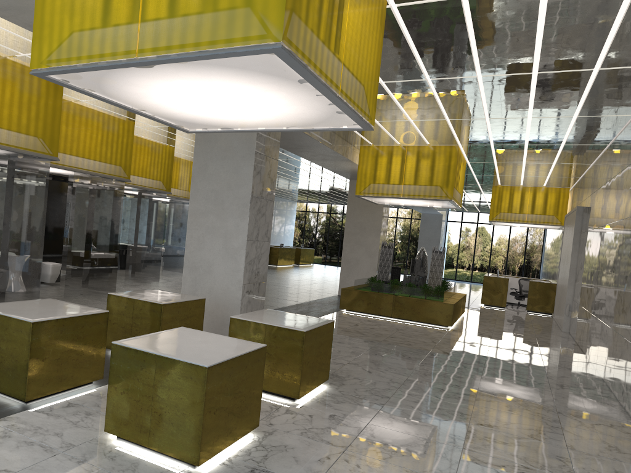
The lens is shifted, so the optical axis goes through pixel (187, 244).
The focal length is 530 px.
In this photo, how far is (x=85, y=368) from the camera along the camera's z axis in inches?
305

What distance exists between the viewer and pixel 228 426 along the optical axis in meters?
5.95

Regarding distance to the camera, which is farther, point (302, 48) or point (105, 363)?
point (105, 363)

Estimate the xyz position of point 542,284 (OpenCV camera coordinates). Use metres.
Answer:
(16.38, 1.84, 24.29)

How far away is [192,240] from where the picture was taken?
41.4 feet

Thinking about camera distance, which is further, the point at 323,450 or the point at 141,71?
the point at 323,450

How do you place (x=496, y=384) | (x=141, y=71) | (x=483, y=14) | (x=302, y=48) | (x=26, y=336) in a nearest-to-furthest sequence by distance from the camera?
(x=302, y=48)
(x=141, y=71)
(x=26, y=336)
(x=483, y=14)
(x=496, y=384)

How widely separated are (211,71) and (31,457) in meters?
4.41

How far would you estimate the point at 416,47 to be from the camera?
8.82 metres

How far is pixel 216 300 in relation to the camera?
12241 mm

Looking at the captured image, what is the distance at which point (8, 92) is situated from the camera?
11558 millimetres

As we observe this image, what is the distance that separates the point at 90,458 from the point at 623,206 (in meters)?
12.7

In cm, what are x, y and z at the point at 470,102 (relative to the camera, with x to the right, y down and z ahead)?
(633, -318, 1176)

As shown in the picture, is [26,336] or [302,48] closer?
[302,48]

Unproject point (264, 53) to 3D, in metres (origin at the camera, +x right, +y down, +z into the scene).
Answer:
(0.67, -1.67, 4.59)

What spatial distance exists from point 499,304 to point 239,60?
2531 centimetres

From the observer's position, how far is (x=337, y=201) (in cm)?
4573

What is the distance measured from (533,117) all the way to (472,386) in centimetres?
686

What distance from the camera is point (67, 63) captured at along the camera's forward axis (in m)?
5.69

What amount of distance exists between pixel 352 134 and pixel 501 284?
46.3 feet

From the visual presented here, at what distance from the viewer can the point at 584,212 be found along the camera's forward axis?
60.5 feet

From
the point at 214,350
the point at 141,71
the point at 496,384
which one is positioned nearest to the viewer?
the point at 141,71

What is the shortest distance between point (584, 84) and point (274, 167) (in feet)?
20.3
